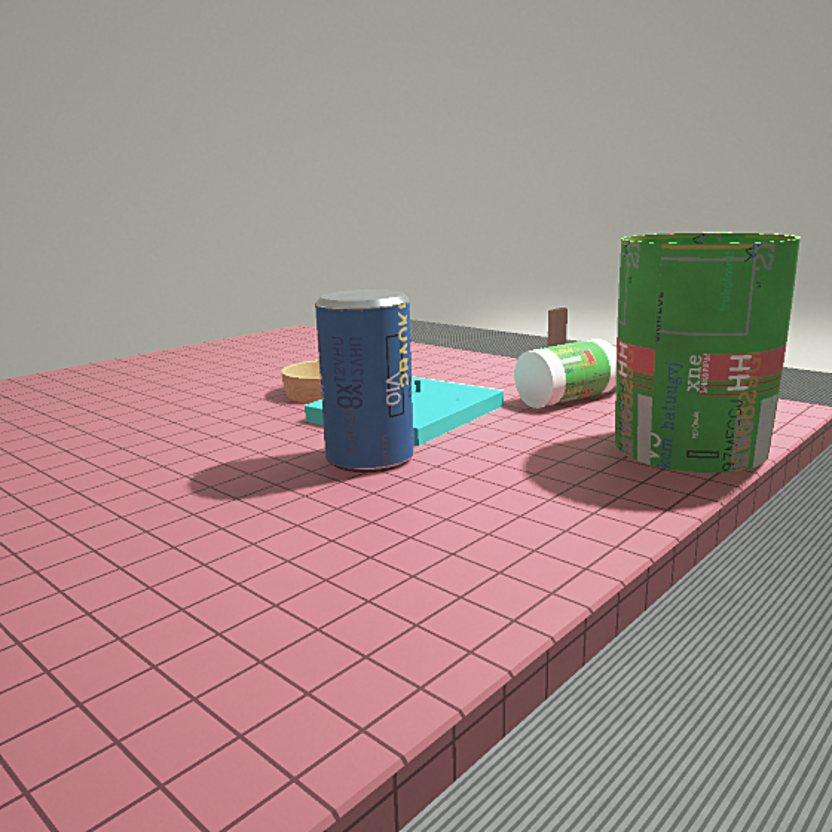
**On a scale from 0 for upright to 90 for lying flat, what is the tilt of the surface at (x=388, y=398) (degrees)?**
0

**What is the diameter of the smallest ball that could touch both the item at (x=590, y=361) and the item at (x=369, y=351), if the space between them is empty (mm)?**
152

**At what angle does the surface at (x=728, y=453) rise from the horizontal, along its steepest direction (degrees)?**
87

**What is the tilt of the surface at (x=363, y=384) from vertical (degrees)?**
0

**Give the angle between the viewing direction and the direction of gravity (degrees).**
73

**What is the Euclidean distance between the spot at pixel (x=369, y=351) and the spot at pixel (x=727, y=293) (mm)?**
233

